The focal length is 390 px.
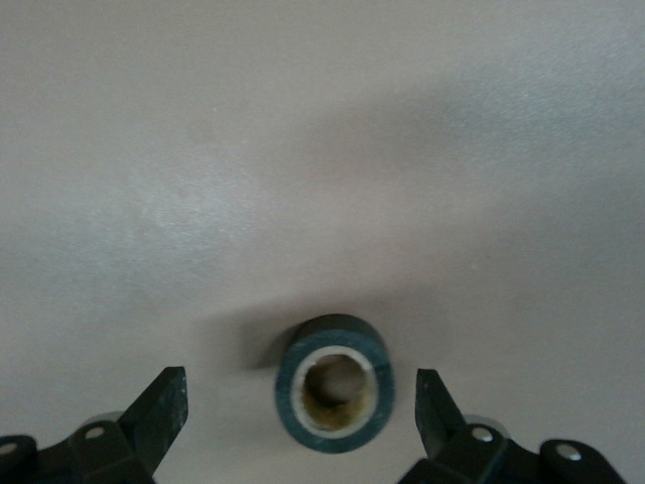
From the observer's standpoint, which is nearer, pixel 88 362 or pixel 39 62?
pixel 39 62

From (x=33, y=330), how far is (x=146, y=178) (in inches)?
3.48

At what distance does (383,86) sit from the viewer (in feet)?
0.490

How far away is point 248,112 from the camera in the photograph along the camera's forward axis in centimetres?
15.3

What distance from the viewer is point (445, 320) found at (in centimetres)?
16.5

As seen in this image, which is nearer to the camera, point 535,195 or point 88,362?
point 535,195

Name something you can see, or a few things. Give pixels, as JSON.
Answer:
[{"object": "dark tape ring", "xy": [334, 384]}]

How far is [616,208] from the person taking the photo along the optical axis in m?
0.153

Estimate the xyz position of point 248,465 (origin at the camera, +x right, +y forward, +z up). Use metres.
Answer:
(-0.036, 0.182, -0.103)

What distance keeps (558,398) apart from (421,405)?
72mm

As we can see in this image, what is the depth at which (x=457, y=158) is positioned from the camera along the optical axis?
0.153 metres

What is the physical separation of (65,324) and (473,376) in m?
0.182

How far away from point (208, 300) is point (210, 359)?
0.027 metres

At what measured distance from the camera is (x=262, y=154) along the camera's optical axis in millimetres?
156

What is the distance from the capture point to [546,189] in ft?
0.502

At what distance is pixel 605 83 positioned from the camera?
0.145 metres

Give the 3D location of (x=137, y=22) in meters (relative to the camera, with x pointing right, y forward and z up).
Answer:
(-0.073, 0.149, 0.086)
